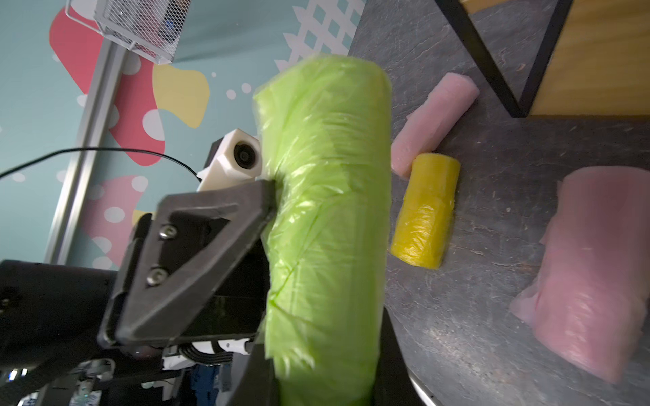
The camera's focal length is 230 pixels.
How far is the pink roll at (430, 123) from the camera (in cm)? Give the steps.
Real span: about 5.3 cm
Opposite edges: (414, 111), (445, 135)
Apparent span = sqrt((445 - 414)^2 + (135 - 111)^2) = 39 px
Distance = focal length * real span / apparent span = 230 * 5.3 / 39 = 31.3 cm
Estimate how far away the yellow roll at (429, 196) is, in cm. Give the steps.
Real span: about 13.2 cm
Opposite edges: (413, 265), (440, 154)
Apparent span = sqrt((440 - 413)^2 + (265 - 154)^2) = 114 px
Distance = focal length * real span / apparent span = 230 * 13.2 / 114 = 26.6 cm
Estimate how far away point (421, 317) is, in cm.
29.3
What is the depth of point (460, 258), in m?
0.275
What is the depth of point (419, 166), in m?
0.298
